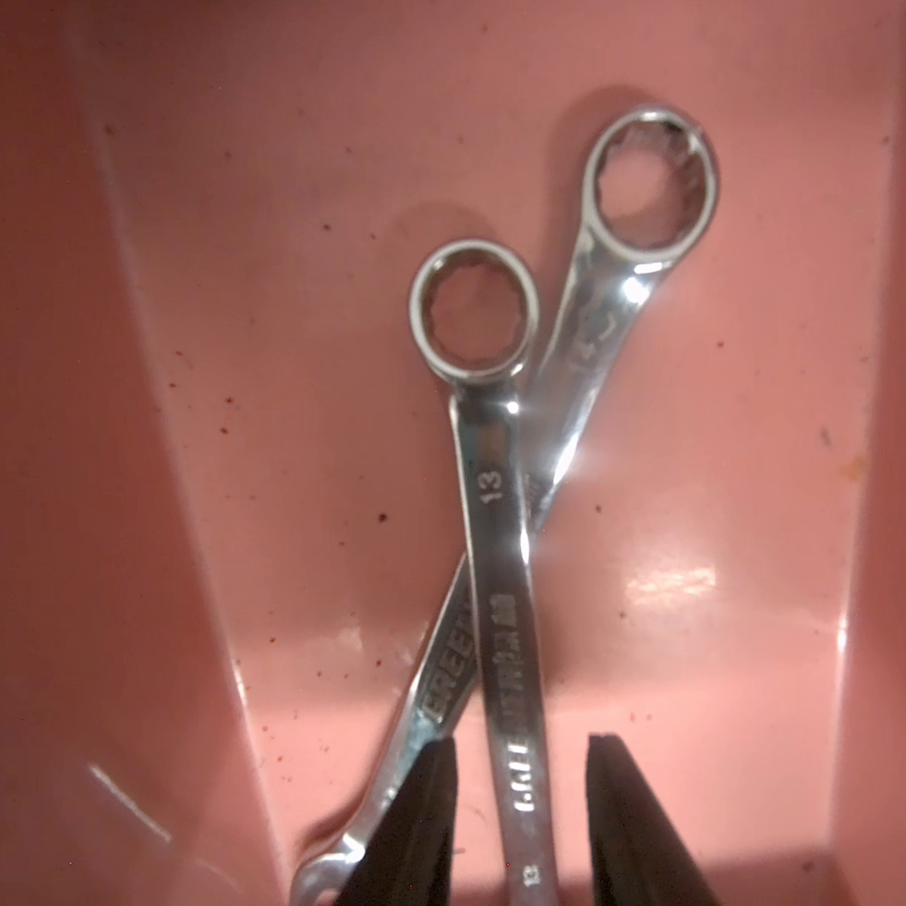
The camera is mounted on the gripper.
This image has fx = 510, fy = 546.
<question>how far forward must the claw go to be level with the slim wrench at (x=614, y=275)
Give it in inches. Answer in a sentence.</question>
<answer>Looking down the gripper's axis, the fingertips are behind the slim wrench at (x=614, y=275) by 1.2 in.</answer>
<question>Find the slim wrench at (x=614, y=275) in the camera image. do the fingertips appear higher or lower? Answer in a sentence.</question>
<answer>In the camera image, the fingertips appear lower than the slim wrench at (x=614, y=275).</answer>
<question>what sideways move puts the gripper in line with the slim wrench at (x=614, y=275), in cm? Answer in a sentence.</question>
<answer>The arm's lateral step to align the jaws with the slim wrench at (x=614, y=275) is 1.5 cm right.</answer>
